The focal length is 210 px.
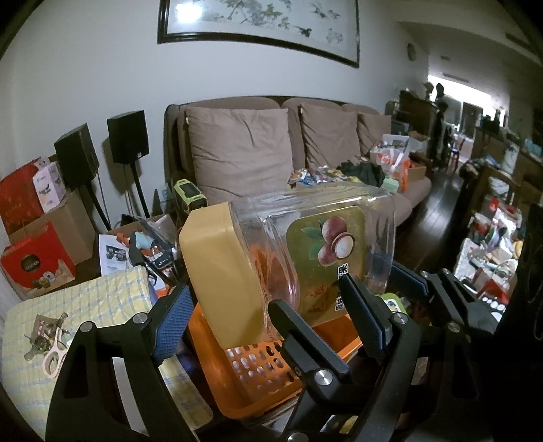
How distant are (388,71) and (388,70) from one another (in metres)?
0.019

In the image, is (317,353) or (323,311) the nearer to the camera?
(317,353)

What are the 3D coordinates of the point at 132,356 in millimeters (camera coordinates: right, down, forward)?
(-46, 46, 47)

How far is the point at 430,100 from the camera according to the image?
2.152 m

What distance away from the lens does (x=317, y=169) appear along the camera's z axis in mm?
1052

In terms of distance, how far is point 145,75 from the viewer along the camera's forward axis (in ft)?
2.417

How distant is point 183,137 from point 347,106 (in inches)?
50.22

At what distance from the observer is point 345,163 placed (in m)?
1.205

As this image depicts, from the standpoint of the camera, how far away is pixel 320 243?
103 mm

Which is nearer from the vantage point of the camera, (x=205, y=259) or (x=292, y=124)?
(x=205, y=259)

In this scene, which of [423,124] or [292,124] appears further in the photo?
[423,124]

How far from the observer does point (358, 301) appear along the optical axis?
0.085 m

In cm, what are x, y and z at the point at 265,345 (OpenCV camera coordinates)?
(-0.9, 23.8, 33.8)

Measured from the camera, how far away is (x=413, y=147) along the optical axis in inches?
68.05

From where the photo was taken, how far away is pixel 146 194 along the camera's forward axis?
105.6cm

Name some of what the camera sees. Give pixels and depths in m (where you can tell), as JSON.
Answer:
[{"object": "orange perforated basket", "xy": [258, 367], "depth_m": 0.301}, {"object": "clear plastic jar", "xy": [305, 248]}, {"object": "yellow checked cloth", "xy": [78, 305]}, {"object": "tan lid", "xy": [220, 275], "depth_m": 0.092}]

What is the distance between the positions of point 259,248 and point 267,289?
0.91 inches

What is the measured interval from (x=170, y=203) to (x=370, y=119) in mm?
1560
